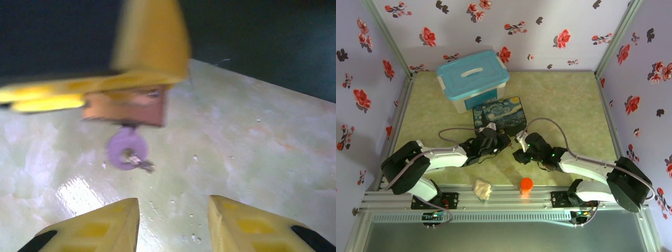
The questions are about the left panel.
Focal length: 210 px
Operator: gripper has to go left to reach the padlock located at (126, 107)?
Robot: yes
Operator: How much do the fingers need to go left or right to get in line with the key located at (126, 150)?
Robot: left 0.018 m
